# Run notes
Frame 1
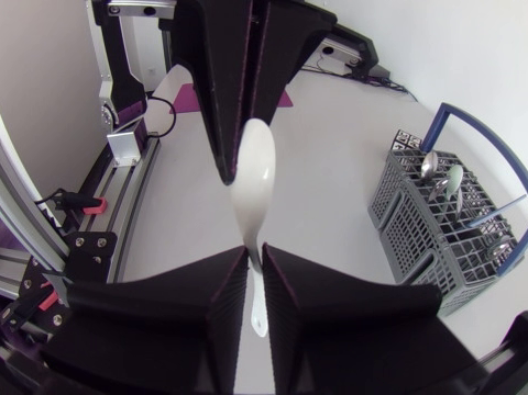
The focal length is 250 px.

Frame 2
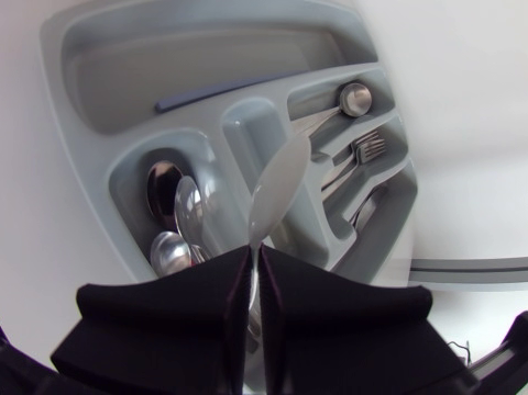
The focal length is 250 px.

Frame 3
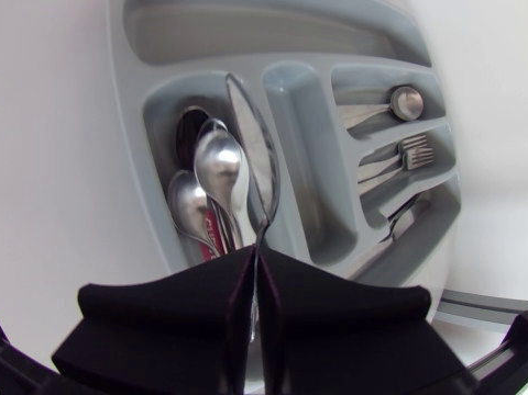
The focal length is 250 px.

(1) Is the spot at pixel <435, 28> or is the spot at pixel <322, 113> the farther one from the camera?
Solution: The spot at pixel <435, 28> is the farther one.
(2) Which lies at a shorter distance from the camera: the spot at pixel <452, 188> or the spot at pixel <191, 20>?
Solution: That would be the spot at pixel <191, 20>.
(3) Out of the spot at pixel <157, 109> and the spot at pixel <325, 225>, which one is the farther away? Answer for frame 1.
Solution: That would be the spot at pixel <157, 109>.
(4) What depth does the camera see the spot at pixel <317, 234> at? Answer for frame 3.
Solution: It's 176 mm away.
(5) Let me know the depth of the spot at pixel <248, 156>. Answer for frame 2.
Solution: That's 173 mm.
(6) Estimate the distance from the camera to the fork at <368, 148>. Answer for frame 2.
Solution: About 304 mm from the camera.
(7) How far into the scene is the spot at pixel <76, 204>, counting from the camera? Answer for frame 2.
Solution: About 110 mm.
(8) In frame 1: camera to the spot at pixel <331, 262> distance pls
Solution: Estimated at 328 mm.
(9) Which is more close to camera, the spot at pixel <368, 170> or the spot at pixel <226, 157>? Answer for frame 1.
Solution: It's the spot at pixel <226, 157>.
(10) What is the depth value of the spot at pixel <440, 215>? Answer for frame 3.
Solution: Its depth is about 268 mm.
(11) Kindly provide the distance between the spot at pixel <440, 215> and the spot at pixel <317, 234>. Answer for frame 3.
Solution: ~214 mm
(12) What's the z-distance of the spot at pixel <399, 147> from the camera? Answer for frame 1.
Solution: Its depth is about 456 mm.
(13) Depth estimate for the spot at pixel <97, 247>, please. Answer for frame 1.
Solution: It's 274 mm away.
